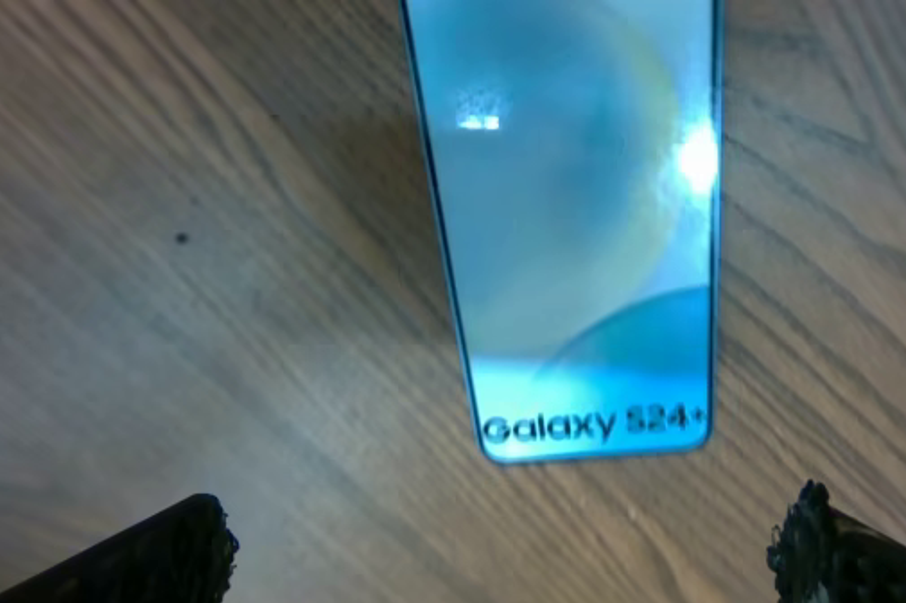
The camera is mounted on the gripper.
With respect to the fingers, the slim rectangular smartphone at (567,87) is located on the right.
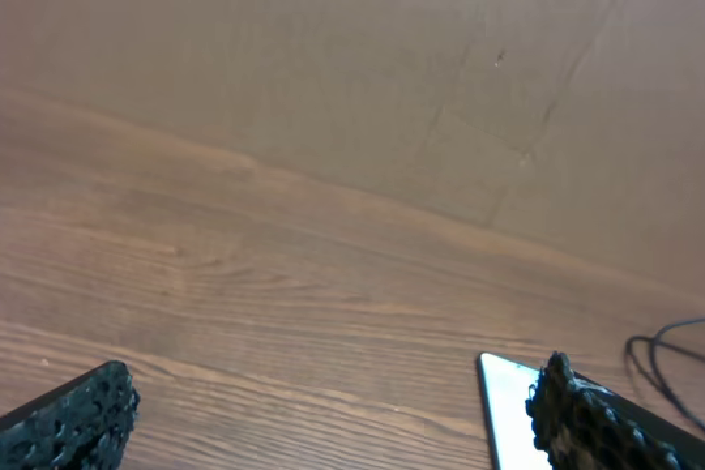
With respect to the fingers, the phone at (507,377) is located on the right.
